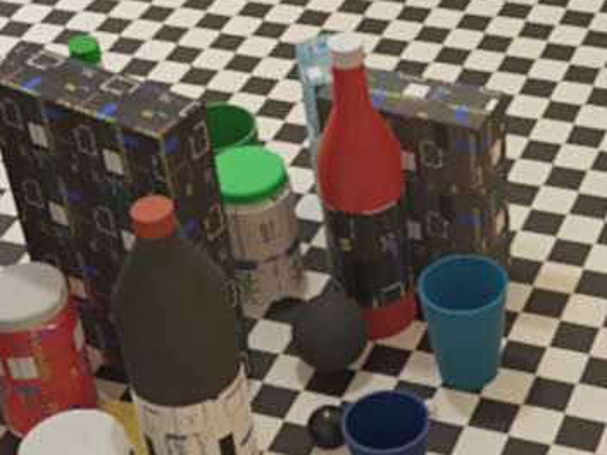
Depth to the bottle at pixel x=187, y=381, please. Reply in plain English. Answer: Roughly 1.22 meters from the viewpoint.
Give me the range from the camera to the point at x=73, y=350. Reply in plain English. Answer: Somewhere near 1.40 meters.
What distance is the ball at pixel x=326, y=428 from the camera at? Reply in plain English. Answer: 1.37 meters or so.
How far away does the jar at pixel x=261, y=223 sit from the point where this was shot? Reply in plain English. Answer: Approximately 1.49 meters.
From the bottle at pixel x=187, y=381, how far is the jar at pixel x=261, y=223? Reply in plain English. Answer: roughly 0.30 meters
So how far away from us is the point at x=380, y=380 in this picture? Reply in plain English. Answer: Roughly 1.45 meters from the viewpoint.
